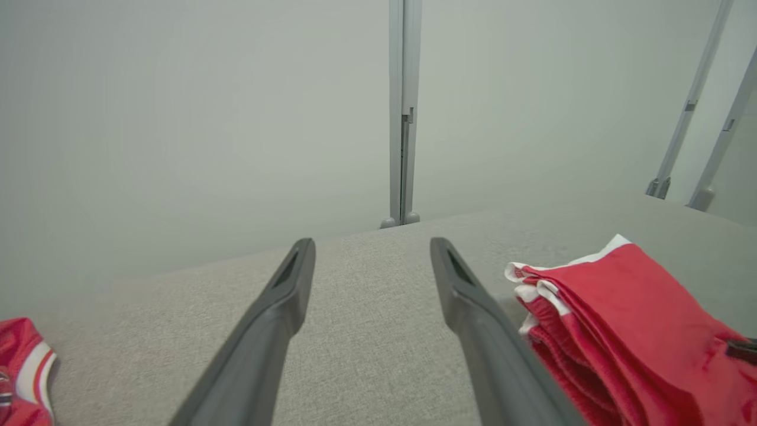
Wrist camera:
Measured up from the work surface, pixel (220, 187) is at 3 centimeters.
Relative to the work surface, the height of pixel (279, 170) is 5 centimeters.
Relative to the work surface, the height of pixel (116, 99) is 21 centimeters.
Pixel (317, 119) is 14 centimeters above the work surface.
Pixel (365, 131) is 11 centimeters above the work surface.
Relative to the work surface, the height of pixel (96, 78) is 24 centimeters.
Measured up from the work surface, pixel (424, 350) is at 0 centimeters.
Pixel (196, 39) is 29 centimeters above the work surface.
